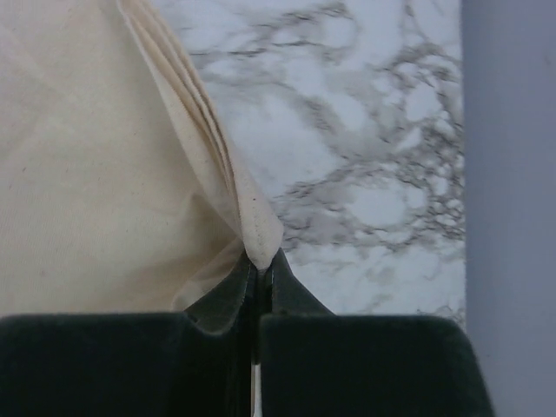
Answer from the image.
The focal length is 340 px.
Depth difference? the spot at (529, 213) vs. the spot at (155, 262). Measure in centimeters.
16.5 centimetres behind.
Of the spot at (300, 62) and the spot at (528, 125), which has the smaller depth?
The spot at (300, 62) is closer to the camera.
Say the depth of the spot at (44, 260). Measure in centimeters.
Roughly 20.5 centimetres.
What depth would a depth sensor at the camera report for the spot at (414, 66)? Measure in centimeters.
It's roughly 35.7 centimetres from the lens.
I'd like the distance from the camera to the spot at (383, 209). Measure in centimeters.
About 35.1 centimetres.
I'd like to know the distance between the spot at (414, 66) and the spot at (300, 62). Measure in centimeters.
It's about 14.4 centimetres.
